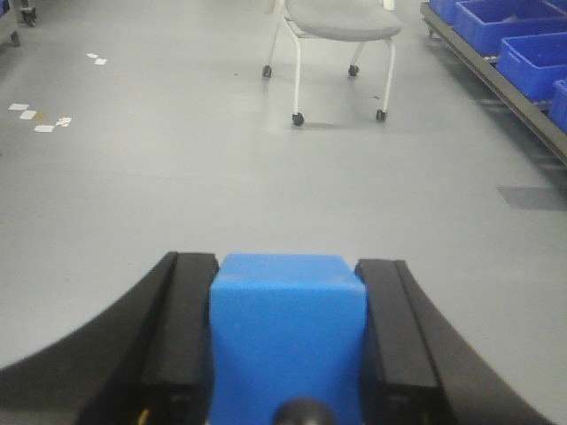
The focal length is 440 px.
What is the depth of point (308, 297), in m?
0.10
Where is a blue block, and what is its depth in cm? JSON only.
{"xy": [288, 340], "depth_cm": 10.3}
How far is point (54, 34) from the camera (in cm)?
282.6
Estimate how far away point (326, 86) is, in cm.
246.1
